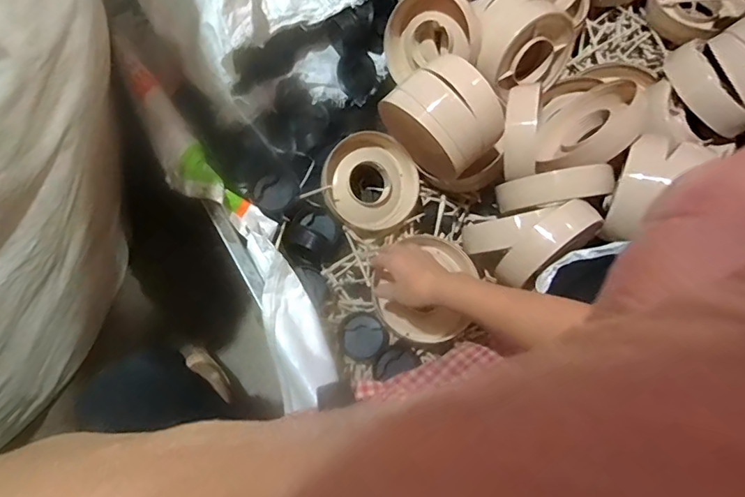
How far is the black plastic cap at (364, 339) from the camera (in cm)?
73.6
